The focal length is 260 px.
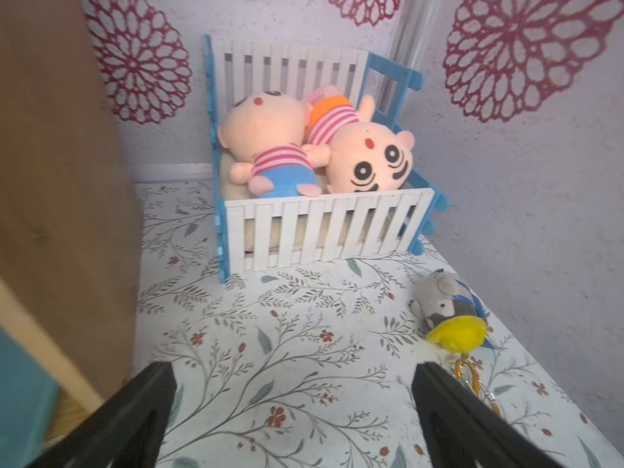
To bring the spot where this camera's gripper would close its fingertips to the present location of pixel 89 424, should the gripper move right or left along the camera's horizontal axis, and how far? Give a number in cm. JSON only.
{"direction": "left", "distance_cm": 4.9}

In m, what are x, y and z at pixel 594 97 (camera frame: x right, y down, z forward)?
(0.288, -0.131, 0.289)

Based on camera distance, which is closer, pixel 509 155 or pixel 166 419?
pixel 166 419

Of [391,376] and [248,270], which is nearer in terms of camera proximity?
[391,376]

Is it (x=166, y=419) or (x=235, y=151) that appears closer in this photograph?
(x=166, y=419)

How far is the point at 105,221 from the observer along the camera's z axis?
0.712 feet

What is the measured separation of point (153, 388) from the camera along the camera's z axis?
8.3cm

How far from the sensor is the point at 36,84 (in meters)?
0.14

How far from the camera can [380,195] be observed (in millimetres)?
335

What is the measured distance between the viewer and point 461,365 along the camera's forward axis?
0.30 metres

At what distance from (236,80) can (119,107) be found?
0.20 m

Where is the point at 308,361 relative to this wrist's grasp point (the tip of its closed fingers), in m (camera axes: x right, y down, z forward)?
(0.002, 0.073, 0.176)

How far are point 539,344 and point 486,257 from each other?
115 millimetres

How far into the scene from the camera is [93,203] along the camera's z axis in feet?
0.63

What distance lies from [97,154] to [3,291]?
163mm

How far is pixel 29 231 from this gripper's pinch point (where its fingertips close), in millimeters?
139

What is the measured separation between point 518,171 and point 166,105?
538 mm

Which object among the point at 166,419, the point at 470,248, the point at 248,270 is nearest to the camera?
the point at 166,419

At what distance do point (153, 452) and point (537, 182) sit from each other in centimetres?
43.5

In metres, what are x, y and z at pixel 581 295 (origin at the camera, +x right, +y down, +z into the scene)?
(0.299, 0.063, 0.316)

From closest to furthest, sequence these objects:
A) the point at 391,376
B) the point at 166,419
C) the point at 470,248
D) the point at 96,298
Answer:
the point at 166,419, the point at 96,298, the point at 391,376, the point at 470,248

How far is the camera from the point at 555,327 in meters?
0.34

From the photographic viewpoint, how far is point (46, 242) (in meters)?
0.13

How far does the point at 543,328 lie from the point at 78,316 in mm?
480

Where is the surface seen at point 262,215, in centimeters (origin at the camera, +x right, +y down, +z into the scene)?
(-5.7, -2.0, 29.2)

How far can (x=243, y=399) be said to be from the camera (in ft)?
0.78

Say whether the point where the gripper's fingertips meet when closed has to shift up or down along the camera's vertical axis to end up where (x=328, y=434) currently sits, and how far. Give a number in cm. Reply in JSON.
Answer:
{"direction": "down", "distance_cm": 11.2}
